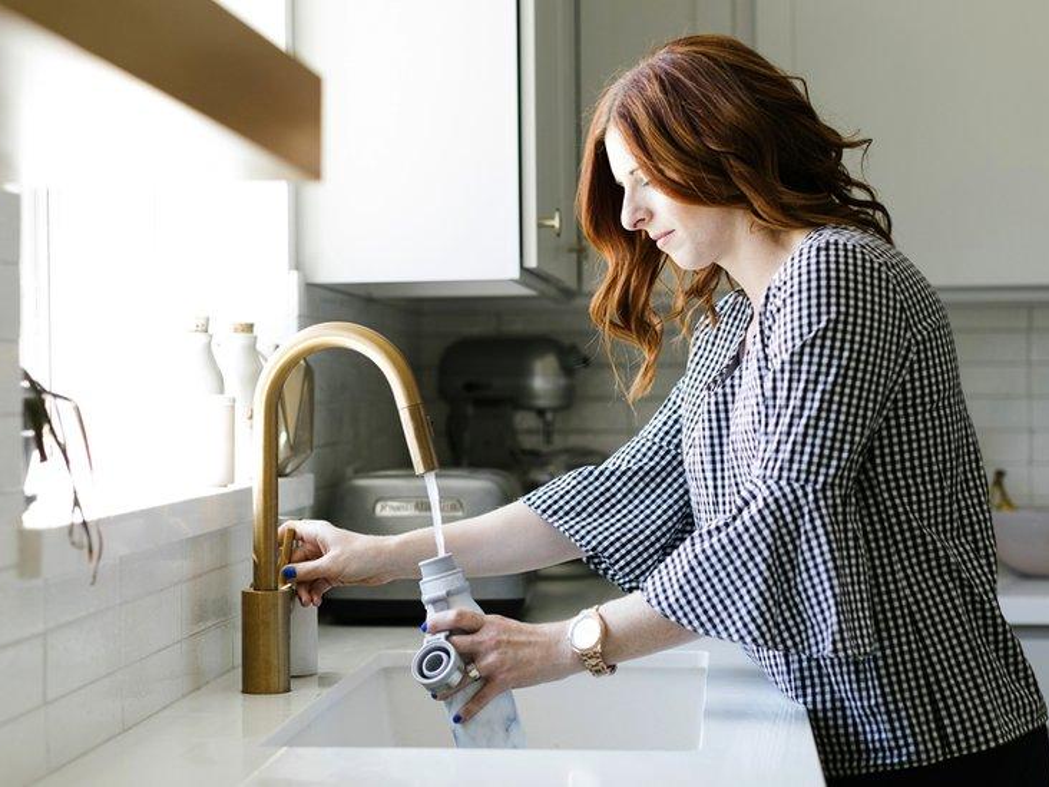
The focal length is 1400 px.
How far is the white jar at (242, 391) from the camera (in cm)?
169.3
